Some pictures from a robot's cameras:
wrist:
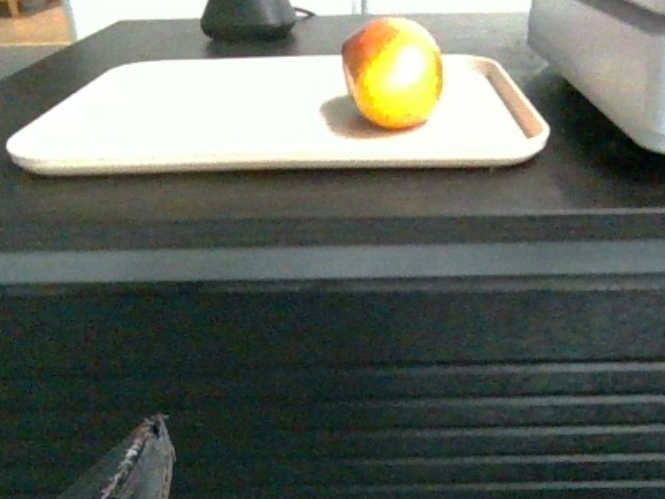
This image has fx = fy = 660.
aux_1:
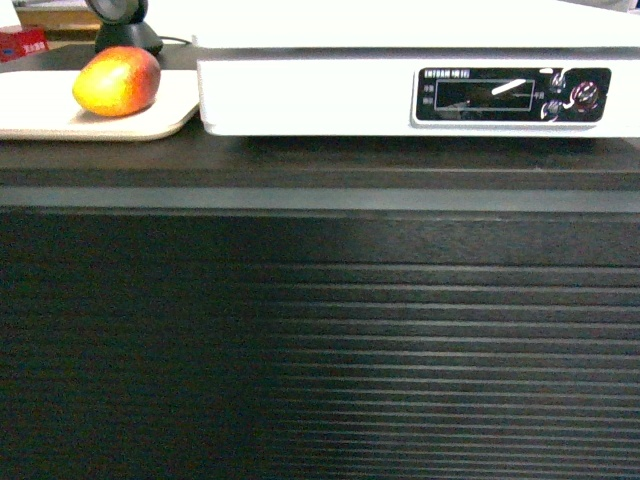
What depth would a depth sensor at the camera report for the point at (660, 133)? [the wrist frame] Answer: About 304 mm.
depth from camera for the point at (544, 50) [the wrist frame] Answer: It's 495 mm away.
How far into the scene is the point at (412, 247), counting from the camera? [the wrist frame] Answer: That's 314 mm.
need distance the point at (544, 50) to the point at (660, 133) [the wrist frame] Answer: 213 mm or so.
